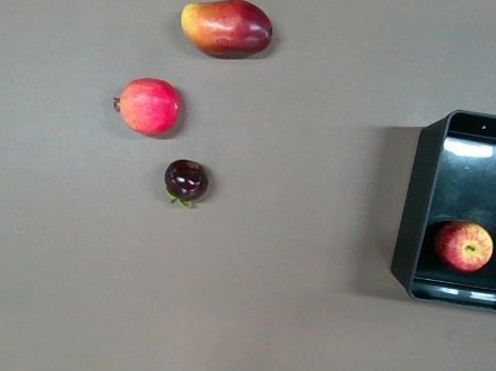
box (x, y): (413,217)
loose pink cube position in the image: not visible
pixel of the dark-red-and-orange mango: (227,28)
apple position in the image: (462,247)
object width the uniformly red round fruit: 78 mm
